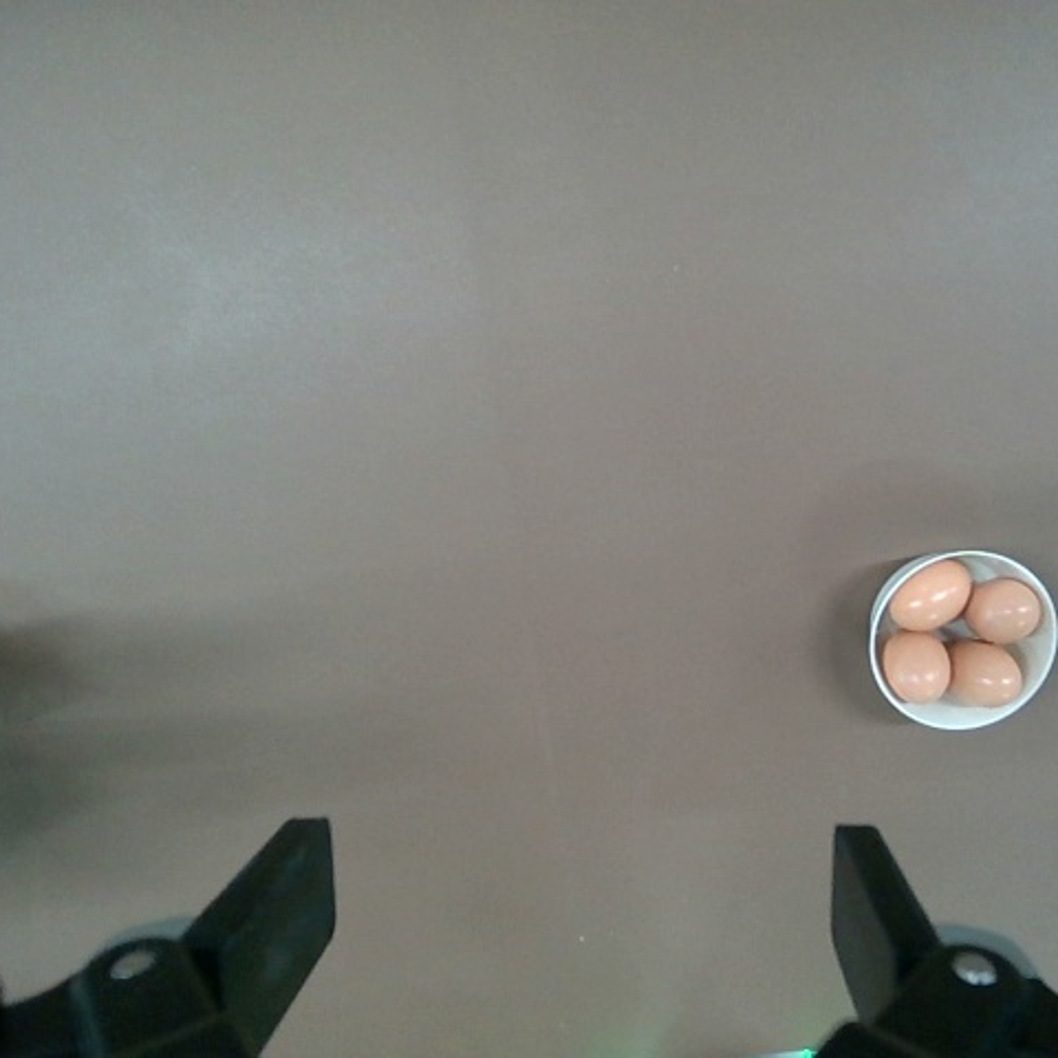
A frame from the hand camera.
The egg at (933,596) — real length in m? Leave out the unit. 0.056
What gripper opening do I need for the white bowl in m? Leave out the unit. 0.116
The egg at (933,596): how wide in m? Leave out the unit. 0.035
